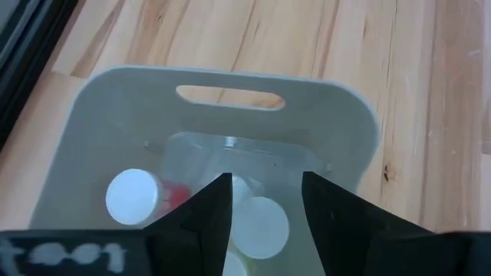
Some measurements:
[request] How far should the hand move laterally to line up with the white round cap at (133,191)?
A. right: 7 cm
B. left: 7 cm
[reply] B
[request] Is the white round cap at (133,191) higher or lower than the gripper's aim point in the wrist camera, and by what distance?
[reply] down: 1 cm
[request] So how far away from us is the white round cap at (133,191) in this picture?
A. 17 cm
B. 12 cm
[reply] B
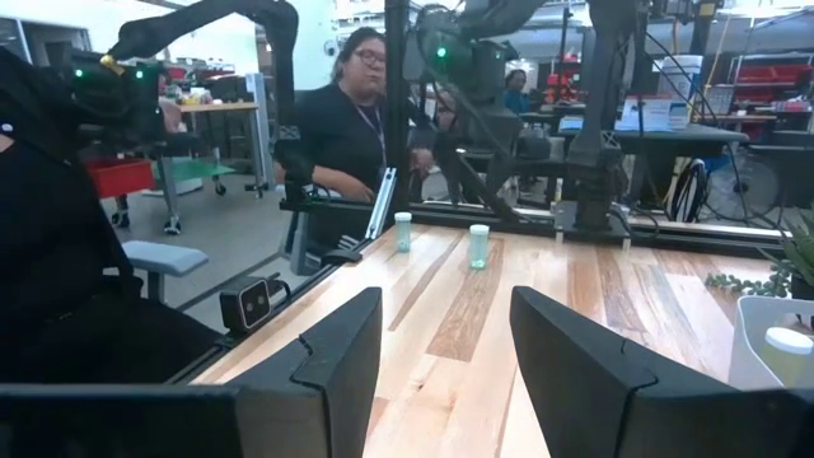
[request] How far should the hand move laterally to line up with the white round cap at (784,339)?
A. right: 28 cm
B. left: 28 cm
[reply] A
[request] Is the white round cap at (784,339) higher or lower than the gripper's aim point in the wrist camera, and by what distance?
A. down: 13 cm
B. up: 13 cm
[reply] A
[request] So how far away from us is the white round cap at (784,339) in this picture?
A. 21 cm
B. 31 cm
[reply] B
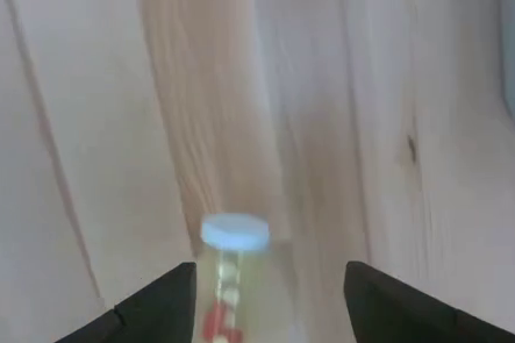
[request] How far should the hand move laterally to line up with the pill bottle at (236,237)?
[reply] left: 1 cm
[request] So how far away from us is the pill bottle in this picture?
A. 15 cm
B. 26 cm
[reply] A
